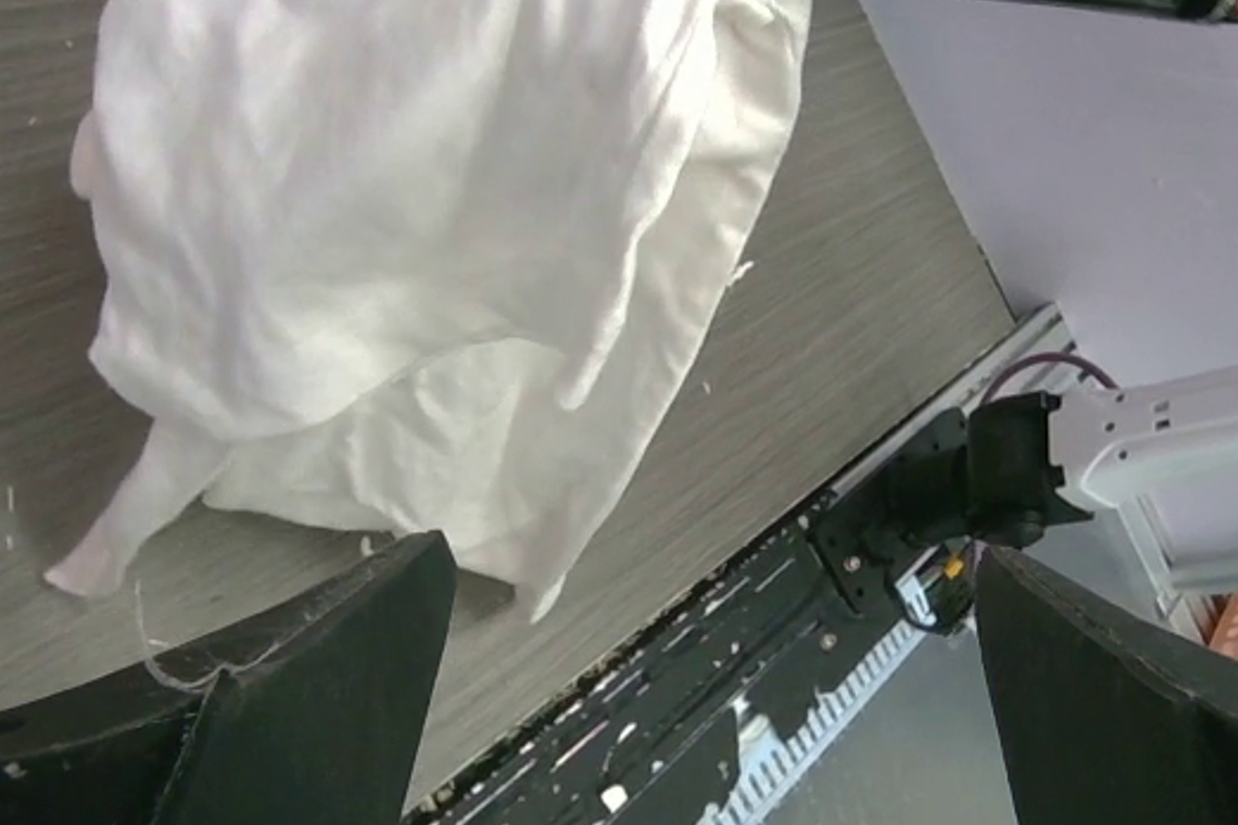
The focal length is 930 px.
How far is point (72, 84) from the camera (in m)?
0.405
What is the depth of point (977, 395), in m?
0.771
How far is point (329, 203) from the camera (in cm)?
18.5
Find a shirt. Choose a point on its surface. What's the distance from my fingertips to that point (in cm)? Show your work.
Where the fingertips would meet: at (710, 552), depth ≈ 14.9 cm
Shirt: at (414, 203), depth ≈ 18.7 cm
Ahead = object depth - fingertip depth = 18.7 - 14.9 = 3.8 cm
Right of the fingertips ≈ -6.0 cm
Down from the fingertips ≈ -6.6 cm
Distance = √(ahead² + right² + down²) = √(3.8² + (-6.0)² + (-6.6)²) = 9.7 cm
